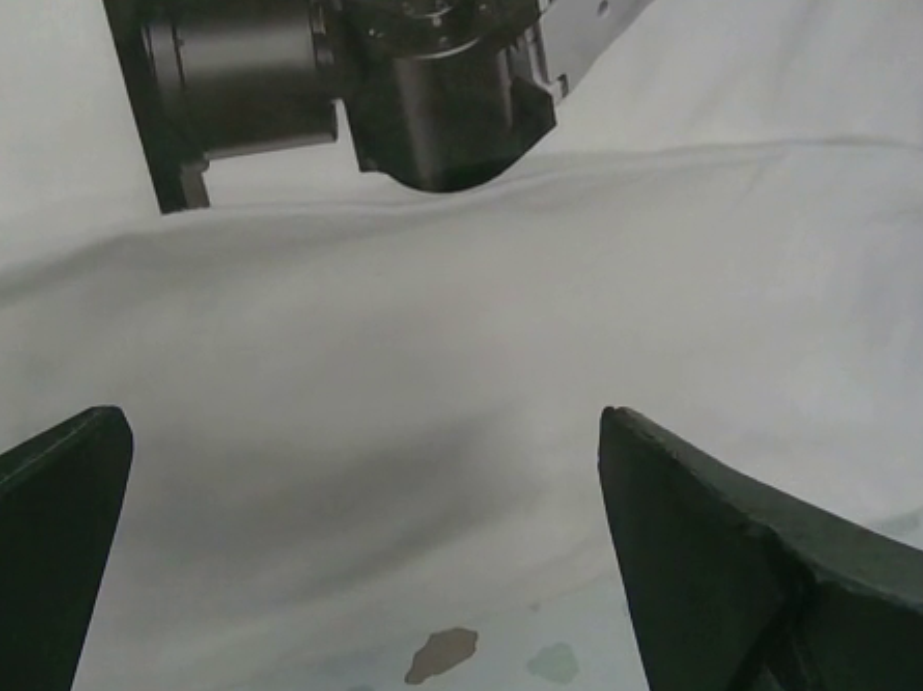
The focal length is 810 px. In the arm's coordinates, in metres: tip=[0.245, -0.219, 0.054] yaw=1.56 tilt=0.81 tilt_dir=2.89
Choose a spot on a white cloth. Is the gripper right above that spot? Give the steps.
White cloth: at (361, 372)
Where the gripper would land: (321, 383)
Error right in the picture ≈ 0.009 m
Error up in the picture ≈ 0.002 m
Picture right, in the arm's axes = (cos(yaw), sin(yaw)) = (cos(1.56), sin(1.56)) = (0.011, 1.000)
Picture up, in the arm's axes = (-sin(yaw), cos(yaw)) = (-1.000, 0.011)
Move = error right × picture right + error up × picture up = 0.009 × (0.011, 1.000) + 0.002 × (-1.000, 0.011) = (-0.002, 0.009) m
New position = tip + move = (0.245, -0.219) + (-0.002, 0.009) = (0.243, -0.210) m
Distance to move = √((-0.002)² + 0.009²) = 0.009 m
Lined up (within 0.02 m)? 0.009 < 0.02, so yes
